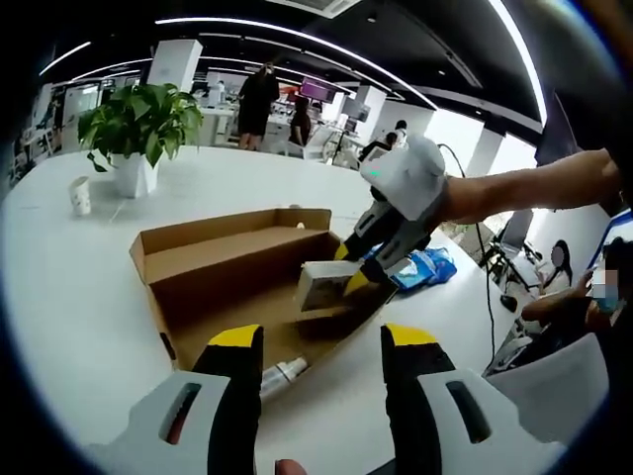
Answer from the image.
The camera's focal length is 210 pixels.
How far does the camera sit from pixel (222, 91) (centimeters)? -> 404.5 cm
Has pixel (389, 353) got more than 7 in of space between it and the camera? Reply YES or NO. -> NO
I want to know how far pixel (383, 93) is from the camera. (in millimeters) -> 5396 mm
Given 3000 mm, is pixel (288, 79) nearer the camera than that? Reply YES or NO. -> NO
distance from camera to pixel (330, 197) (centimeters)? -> 73.5 cm
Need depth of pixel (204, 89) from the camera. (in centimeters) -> 398.2 cm
